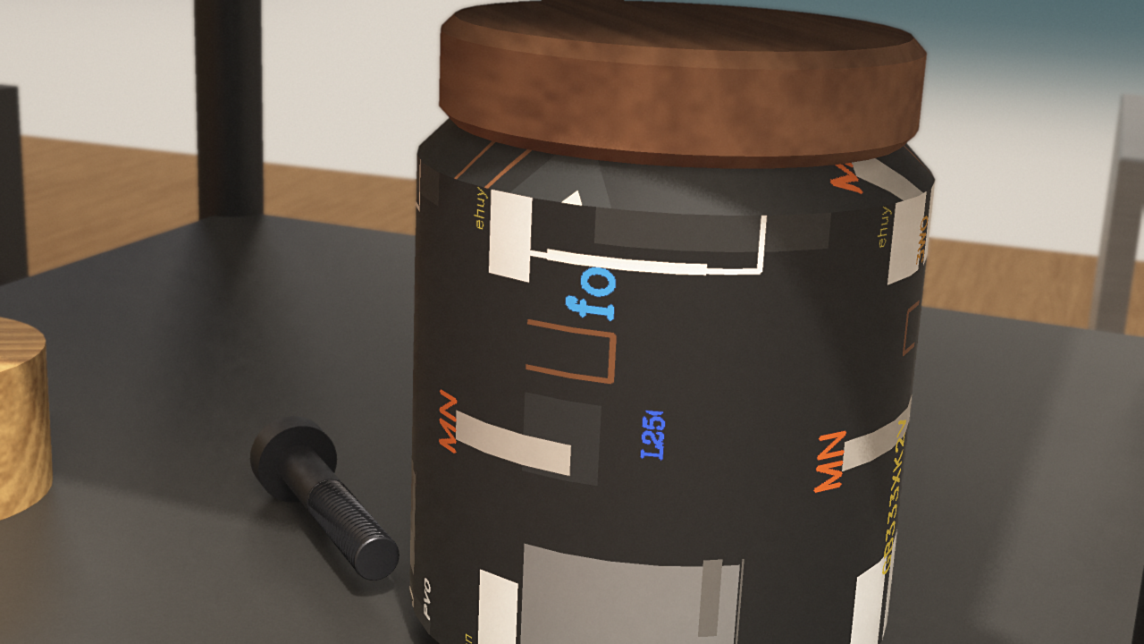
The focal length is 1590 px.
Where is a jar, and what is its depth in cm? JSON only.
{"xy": [665, 324], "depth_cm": 20.5}
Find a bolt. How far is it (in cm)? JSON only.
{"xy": [307, 476], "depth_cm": 28.4}
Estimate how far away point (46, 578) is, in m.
0.265
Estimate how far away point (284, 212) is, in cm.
481.8
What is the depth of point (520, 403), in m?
0.214
